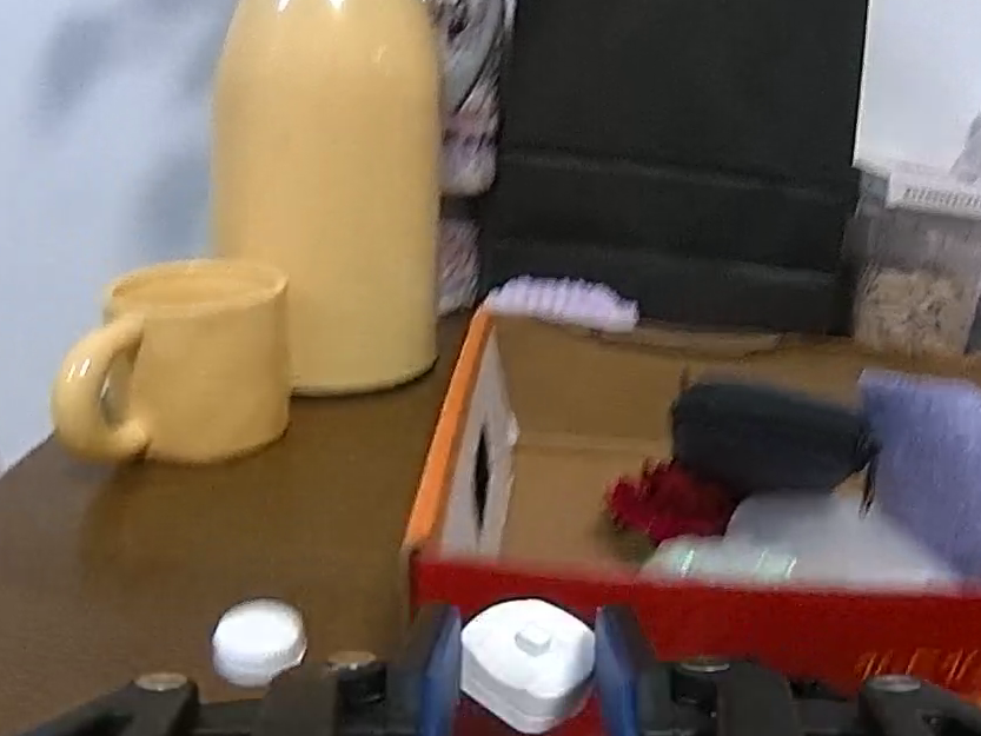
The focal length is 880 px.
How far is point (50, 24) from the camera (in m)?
0.68
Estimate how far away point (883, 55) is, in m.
0.66
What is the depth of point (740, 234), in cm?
61.3
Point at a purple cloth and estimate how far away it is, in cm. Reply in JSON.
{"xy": [954, 479], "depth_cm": 26.9}
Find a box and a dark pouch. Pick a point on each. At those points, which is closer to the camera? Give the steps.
Box: at (549, 415), depth ~ 43.7 cm
Dark pouch: at (751, 437), depth ~ 28.4 cm
Compare the depths: 28.4 < 43.7
Answer: dark pouch
